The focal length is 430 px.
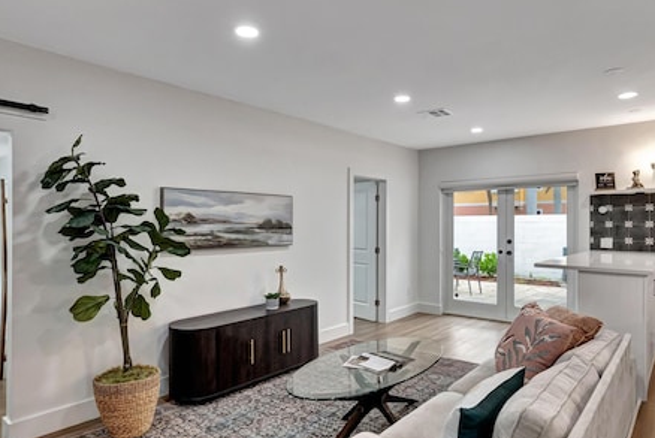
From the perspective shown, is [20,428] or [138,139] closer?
[20,428]

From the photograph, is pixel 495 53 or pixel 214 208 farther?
pixel 214 208

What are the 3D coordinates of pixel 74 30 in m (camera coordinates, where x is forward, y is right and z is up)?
(2.74, -1.58, 1.17)

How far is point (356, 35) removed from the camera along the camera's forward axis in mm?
2792

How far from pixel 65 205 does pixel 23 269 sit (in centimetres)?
53

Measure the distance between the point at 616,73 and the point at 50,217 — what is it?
4420 millimetres

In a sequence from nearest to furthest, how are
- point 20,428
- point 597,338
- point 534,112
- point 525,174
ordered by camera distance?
point 597,338, point 20,428, point 534,112, point 525,174

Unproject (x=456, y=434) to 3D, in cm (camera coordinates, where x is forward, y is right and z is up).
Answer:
(148, 45, -75)

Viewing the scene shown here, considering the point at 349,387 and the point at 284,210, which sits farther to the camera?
the point at 284,210

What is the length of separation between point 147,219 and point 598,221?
17.1 ft

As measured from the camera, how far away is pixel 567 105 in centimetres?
436

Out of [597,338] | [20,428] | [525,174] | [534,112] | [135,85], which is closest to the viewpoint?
[597,338]

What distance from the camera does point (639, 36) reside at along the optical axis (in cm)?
278

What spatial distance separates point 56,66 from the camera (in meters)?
3.09

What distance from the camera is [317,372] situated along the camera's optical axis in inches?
112

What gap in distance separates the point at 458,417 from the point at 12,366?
2912mm

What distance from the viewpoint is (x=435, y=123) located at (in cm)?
510

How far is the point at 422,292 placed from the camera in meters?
6.89

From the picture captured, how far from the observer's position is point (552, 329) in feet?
7.51

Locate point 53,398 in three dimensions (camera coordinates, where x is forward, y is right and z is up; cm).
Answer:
(302, -193, -126)

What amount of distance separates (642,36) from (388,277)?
13.7 feet

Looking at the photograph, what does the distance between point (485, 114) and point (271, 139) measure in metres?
2.34

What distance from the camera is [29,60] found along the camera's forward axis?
117 inches
